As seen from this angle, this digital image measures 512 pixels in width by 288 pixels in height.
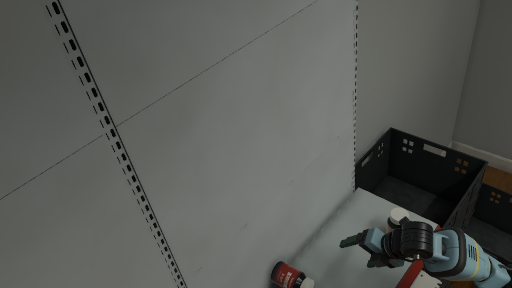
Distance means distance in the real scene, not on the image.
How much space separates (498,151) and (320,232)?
189.3 cm

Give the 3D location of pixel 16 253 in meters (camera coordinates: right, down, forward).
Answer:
(-0.350, 0.160, 0.607)

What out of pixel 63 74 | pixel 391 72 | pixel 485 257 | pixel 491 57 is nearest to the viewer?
pixel 63 74

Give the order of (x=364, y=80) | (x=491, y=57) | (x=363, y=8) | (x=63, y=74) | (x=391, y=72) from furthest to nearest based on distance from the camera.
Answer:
(x=491, y=57) > (x=391, y=72) > (x=364, y=80) > (x=363, y=8) > (x=63, y=74)

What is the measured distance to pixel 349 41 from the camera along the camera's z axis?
110.7cm

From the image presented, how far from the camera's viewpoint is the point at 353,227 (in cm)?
138.5

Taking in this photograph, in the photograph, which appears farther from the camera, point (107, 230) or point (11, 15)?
point (107, 230)

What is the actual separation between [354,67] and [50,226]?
876 mm

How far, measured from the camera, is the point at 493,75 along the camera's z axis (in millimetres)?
2436

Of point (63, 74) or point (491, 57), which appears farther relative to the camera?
point (491, 57)

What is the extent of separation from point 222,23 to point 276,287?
83.4cm

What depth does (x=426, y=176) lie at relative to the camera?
1880 millimetres

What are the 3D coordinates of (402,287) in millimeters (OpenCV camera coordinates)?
(429, 420, 1215)

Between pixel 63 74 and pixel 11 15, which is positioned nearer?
pixel 11 15

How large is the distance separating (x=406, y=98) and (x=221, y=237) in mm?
1309

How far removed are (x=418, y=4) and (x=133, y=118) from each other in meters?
1.40

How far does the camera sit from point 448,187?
1.83m

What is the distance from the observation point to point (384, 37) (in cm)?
154.2

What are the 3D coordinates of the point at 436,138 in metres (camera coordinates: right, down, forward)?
(1.120, -0.034, 2.577)

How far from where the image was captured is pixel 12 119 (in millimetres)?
536

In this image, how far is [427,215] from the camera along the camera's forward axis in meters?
1.82

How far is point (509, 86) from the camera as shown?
2.41 m

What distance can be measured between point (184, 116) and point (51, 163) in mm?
243
